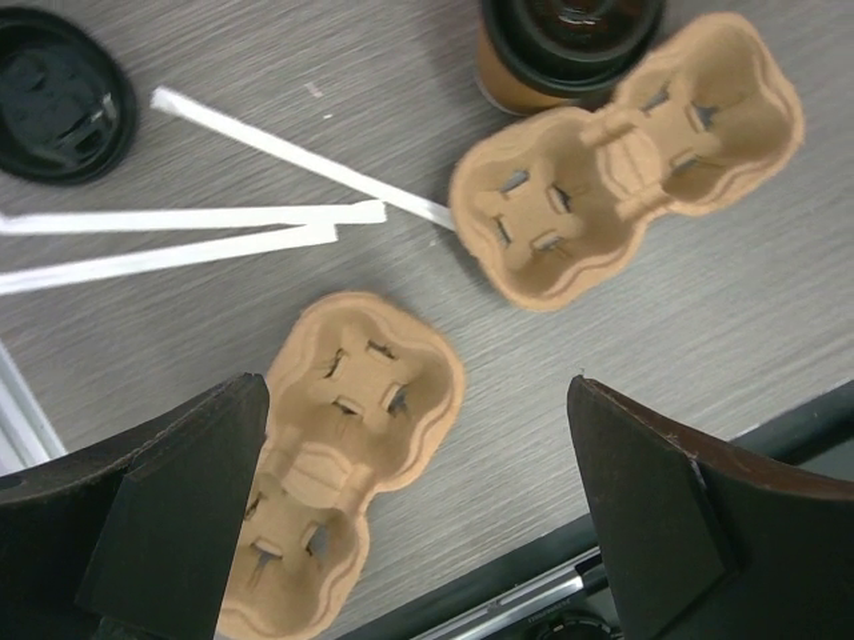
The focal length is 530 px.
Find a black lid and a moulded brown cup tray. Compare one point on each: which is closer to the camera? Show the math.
Black lid: pixel (567, 47), depth ≈ 23.2 cm
Moulded brown cup tray: pixel (555, 199), depth ≈ 33.7 cm
Depths: 23.2 < 33.7
Answer: black lid
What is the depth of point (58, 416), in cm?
32.8
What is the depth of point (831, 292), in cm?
36.5
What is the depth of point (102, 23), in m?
0.307
